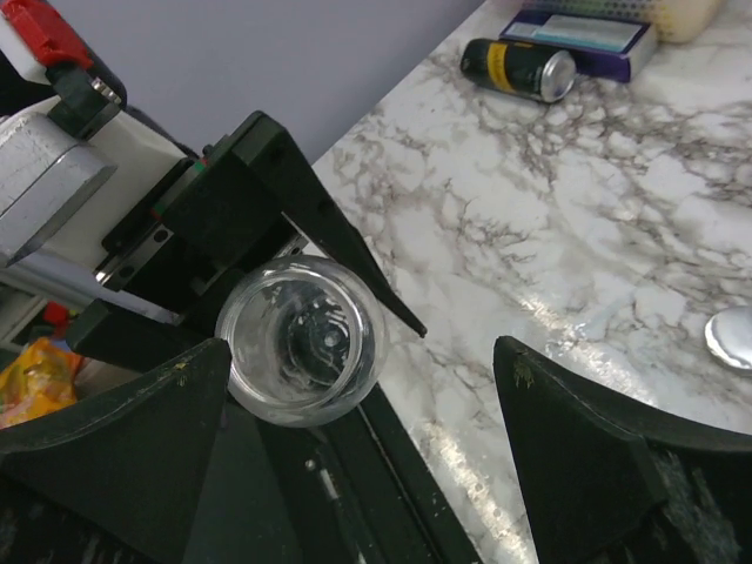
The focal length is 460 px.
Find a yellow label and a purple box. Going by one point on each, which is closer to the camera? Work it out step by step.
Yellow label: at (497, 52), depth ≈ 56.8 cm
Purple box: at (612, 49), depth ≈ 49.9 cm
Depths: 49.9 < 56.8
Closer: purple box
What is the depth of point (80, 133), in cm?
13.6
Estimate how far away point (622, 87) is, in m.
0.52
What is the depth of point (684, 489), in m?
0.06
